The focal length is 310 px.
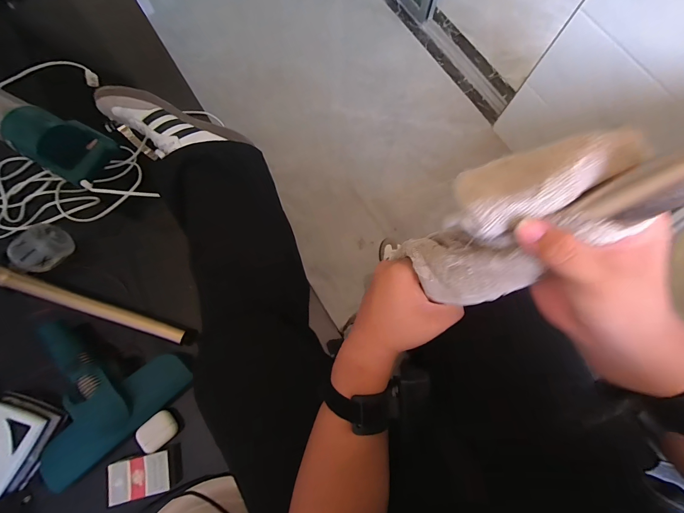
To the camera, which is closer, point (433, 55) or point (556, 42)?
point (556, 42)

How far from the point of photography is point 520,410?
35.3 cm

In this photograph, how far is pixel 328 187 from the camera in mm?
1483

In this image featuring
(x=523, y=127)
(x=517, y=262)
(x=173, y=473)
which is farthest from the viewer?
(x=523, y=127)

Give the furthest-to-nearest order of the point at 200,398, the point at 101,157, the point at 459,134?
1. the point at 459,134
2. the point at 101,157
3. the point at 200,398

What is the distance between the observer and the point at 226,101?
146.1cm

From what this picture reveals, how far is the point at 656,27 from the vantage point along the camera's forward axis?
910 millimetres

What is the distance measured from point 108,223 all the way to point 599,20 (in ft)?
5.025

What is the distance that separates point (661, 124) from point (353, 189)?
110.7 centimetres

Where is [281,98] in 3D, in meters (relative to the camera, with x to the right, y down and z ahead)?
(-0.309, -0.806, 1.580)

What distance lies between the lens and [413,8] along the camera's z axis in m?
1.748

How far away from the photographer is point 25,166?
62.9 cm

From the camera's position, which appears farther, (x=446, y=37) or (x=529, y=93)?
(x=446, y=37)

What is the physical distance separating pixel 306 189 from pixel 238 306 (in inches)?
40.45

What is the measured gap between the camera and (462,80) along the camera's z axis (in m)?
1.651

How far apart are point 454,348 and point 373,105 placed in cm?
154.4

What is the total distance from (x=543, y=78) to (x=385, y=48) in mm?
843

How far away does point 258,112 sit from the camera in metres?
1.528

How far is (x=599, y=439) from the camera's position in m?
0.324

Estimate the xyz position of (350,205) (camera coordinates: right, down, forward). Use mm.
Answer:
(39, -236, 1445)

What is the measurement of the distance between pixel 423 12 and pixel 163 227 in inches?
71.34

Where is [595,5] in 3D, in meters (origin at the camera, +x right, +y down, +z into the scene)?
(0.807, -0.800, 0.990)

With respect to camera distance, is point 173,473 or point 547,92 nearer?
point 173,473
